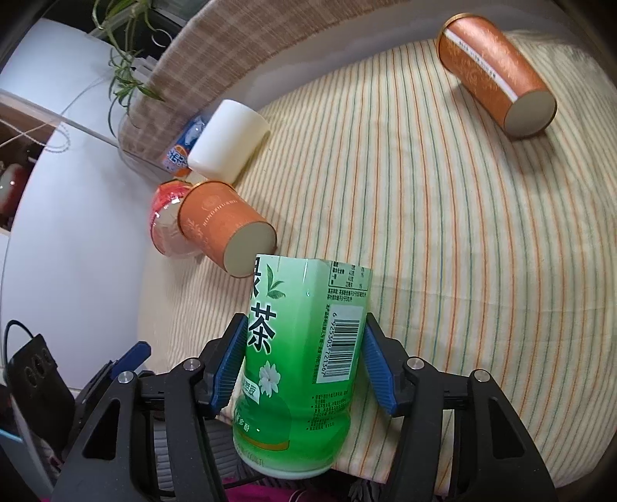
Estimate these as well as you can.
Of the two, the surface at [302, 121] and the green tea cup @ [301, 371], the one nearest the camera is the green tea cup @ [301, 371].
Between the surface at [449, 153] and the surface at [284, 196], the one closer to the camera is the surface at [449, 153].
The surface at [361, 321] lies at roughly 9.8 cm from the camera.
